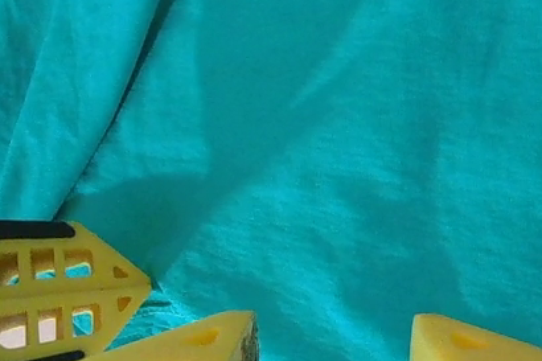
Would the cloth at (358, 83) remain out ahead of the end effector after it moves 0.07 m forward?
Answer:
Yes
